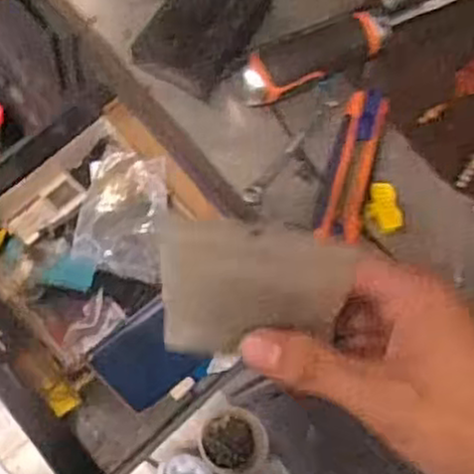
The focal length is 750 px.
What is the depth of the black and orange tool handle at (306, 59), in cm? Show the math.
Opposite edges: (240, 86), (386, 22)
True size ≈ 11.8 cm
Apparent size = √((386 − 240)² + (86 − 22)²) = 159 px
Depth = focal length × true size ÷ apparent size = 750 × 11.8 ÷ 159 = 55.7 cm
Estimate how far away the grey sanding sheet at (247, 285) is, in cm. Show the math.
Opposite edges: (160, 279), (355, 279)
True size ≈ 8.4 cm
Apparent size = 355 − 160 = 195 px
Depth = focal length × true size ÷ apparent size = 750 × 8.4 ÷ 195 = 32.3 cm
